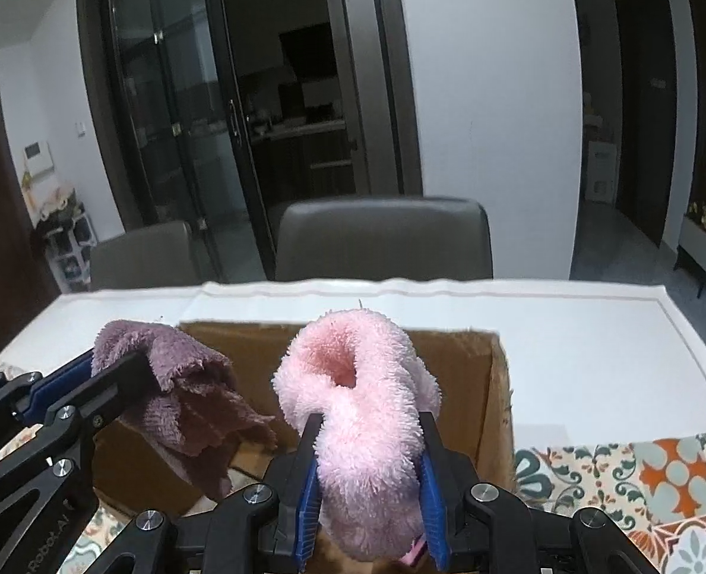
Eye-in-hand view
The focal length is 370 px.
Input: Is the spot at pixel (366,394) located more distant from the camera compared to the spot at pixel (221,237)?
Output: No
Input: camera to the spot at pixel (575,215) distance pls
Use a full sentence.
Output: As far as I can tell, the spot at pixel (575,215) is 1173 mm from the camera.
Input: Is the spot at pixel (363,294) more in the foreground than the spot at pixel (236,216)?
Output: Yes
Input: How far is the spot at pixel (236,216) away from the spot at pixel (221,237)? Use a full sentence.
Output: distance from the spot at pixel (236,216) to the spot at pixel (221,237) is roughly 156 mm
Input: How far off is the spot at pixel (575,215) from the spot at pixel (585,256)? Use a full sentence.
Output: The real-world distance between the spot at pixel (585,256) and the spot at pixel (575,215) is approximately 1054 mm.
